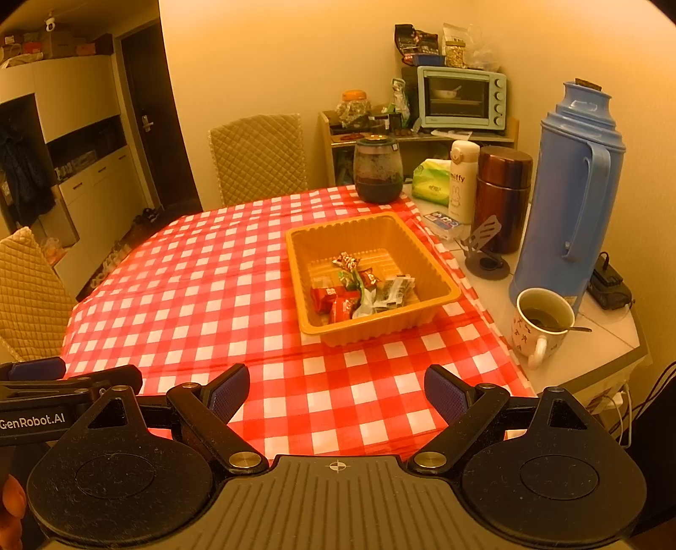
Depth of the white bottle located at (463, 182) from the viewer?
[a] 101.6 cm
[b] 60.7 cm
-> [b] 60.7 cm
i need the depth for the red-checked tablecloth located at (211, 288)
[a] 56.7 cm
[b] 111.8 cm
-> [a] 56.7 cm
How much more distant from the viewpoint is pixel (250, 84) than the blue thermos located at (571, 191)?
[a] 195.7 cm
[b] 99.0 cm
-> [b] 99.0 cm
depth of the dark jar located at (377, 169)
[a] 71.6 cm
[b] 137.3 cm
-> [a] 71.6 cm
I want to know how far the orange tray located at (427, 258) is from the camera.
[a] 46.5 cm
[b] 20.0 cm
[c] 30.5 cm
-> [a] 46.5 cm
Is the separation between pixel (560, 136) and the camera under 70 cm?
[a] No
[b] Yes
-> [b] Yes
